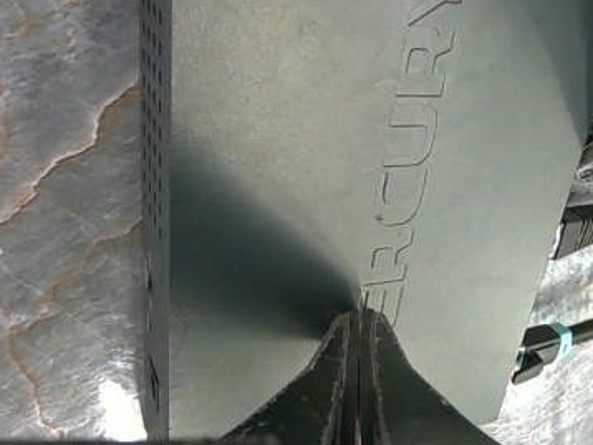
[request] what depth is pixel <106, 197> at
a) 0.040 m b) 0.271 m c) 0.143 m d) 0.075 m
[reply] c)
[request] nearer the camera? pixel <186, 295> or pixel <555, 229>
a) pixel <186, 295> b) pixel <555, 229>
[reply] a)
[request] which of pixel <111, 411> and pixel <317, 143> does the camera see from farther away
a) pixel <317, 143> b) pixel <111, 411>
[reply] b)
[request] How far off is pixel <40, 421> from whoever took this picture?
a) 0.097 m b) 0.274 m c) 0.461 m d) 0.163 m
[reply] d)
